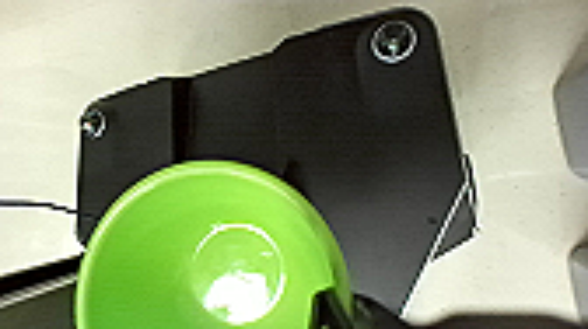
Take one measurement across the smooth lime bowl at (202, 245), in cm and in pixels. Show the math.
True size: about 12.3 cm
Endpoints: (89, 245), (337, 245)
Size in pixels = 337 - 89 = 248 px
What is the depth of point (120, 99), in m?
0.58
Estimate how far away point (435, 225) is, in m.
0.37
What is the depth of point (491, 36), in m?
0.62
